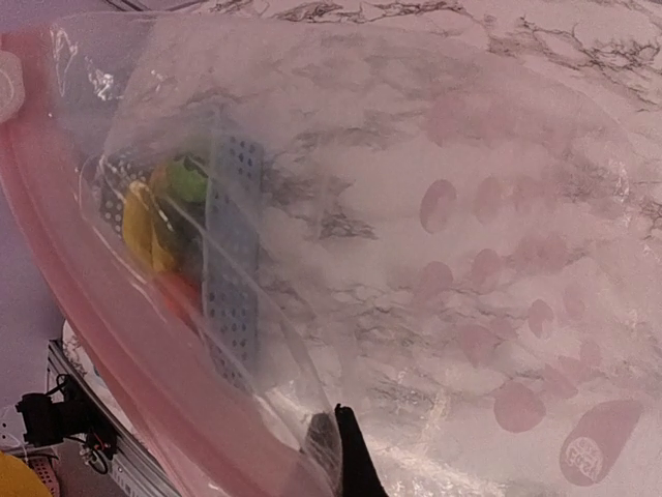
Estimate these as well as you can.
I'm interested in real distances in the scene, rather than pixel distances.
Prompt: need distance the spot at (535, 374) to the spot at (630, 264)
Response: Just about 11.7 cm.

Prompt: How far from the camera would you say the spot at (460, 325) is?
Response: 26.6 cm, roughly.

Prompt: If I'm looking through this camera, how far away is the spot at (449, 214)?
Response: Around 28.1 cm.

